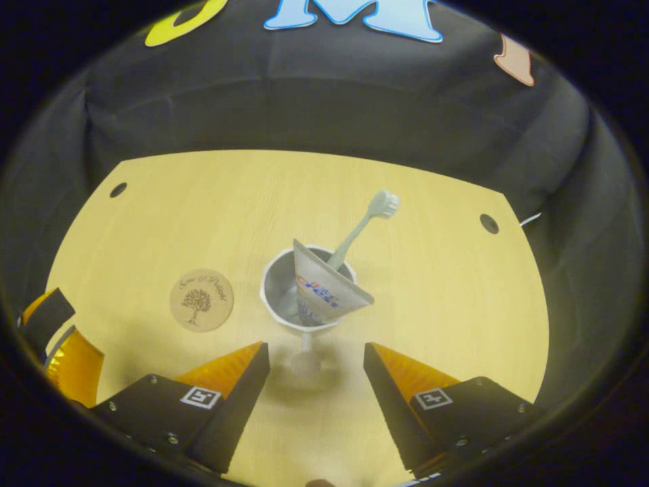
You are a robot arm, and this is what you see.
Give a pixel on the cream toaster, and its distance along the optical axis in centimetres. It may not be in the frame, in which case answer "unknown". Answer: unknown
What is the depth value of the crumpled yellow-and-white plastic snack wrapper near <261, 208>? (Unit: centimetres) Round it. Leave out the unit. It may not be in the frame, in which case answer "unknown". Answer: unknown
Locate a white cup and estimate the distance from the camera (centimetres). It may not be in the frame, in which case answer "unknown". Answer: <276, 287>, 19 centimeters
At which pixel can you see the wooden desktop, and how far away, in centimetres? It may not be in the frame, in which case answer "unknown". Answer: <441, 297>, 27 centimeters
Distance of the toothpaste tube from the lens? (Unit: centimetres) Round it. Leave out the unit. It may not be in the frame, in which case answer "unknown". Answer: 10
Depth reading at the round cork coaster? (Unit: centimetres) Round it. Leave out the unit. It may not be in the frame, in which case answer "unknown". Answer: 23
